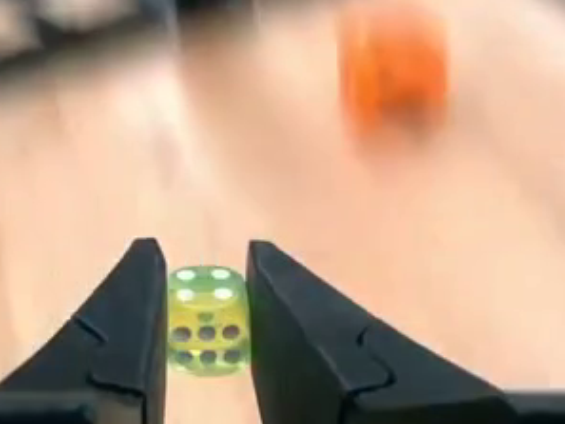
[request] Tell me how far into the scene the spot at (514, 377) sits, measured from the camera. Use centimetres.
[reply] 46.9 cm
[request] So how far away from us is the spot at (67, 219) in this picture (centimetres)?
[reply] 54.9 cm
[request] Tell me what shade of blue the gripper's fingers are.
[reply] They aren't blue; they're black or dark grey.
[request] Of the small yellow-green die located at (206, 318) and the spot at (493, 265), which sits deeper in the scene?
[reply] the spot at (493, 265)
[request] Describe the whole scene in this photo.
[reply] Two dark gripper fingers hold a translucent yellow-green die with pips on its faces. Behind it is a blurry, pale tan surface with an orange object on it. Something dark is partly visible in the upper left corner.
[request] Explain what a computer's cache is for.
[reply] A cache keeps frequently used data close at hand so the computer can get to it faster.
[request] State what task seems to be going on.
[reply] Gripping a small die, perhaps to move it.
